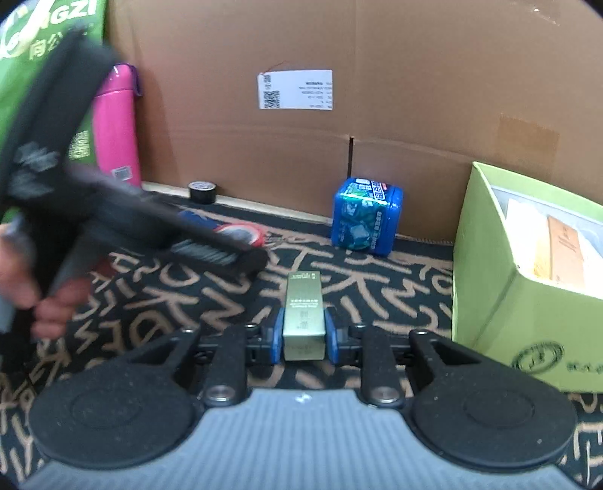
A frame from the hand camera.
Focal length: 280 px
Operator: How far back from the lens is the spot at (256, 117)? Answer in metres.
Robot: 0.278 m
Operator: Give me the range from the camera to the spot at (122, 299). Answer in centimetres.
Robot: 18.6 cm
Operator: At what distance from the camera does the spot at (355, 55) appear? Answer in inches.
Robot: 8.1 in
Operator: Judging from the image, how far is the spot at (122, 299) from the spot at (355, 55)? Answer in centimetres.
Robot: 29.2 cm
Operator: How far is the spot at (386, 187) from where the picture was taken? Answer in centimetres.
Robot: 25.1 cm
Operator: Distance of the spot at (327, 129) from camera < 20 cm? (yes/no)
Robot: no
